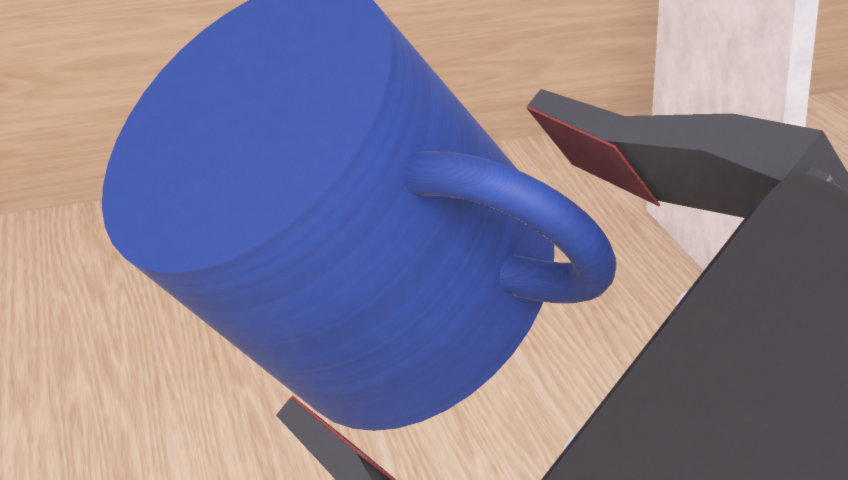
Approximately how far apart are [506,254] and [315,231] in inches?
2.35

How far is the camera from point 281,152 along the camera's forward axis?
0.338 metres

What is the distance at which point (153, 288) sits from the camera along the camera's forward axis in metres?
2.681

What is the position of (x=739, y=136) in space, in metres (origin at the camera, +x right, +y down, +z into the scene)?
(0.064, -0.021, 0.303)

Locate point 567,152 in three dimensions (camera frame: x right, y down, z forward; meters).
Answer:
(0.034, -0.021, 0.354)

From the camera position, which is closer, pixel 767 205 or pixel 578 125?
pixel 767 205

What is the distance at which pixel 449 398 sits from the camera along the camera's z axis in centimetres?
37.5

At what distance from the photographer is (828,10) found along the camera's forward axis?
3.506 m

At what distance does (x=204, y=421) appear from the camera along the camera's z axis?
2275 millimetres

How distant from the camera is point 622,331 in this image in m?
2.524

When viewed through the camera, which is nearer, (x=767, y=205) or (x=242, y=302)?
(x=767, y=205)

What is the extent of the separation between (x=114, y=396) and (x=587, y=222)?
2.095 m

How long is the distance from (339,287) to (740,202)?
91 millimetres

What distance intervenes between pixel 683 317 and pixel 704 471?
0.031 meters

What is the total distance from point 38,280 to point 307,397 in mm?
2424

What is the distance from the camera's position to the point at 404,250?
342 millimetres

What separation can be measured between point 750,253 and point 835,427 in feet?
0.131

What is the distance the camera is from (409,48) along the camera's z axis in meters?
0.351

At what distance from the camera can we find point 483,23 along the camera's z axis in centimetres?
319.6

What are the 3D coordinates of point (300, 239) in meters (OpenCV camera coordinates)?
(-0.027, 0.000, 0.327)
